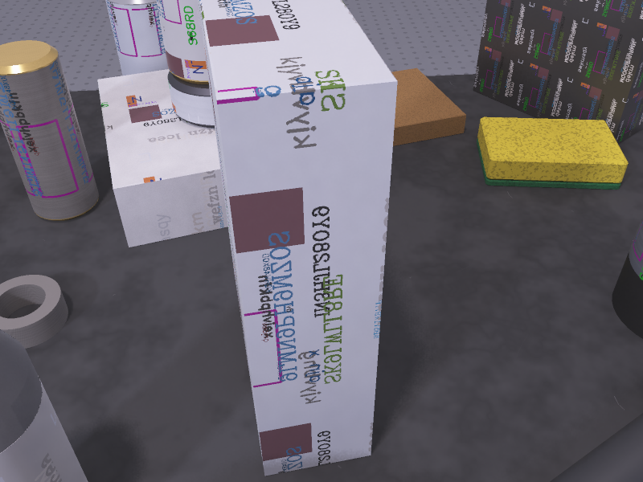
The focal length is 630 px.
How far away from the viewer does the can at <44, 131> sit?
=> 46.1 cm
Verify: the spot at <312, 364> has smaller depth from the camera than the spot at <166, 139>. Yes or no?
=> Yes
Are the camera and the sponge at <550, 153> separated by more than 100 cm? Yes or no?
=> No
Determine whether the box at <304, 214> is located at a distance greater than 60 cm from the camera. Yes or no?
=> No
Quick check: how far is the box at <304, 214> from the spot at <109, 478>?
=> 20.5 cm
Is the spot at <109, 478> set back farther from the camera than the spot at <374, 185>? Yes or no?
=> Yes
At what distance from the camera does the spot at <193, 210> appear?
=> 48.6 cm
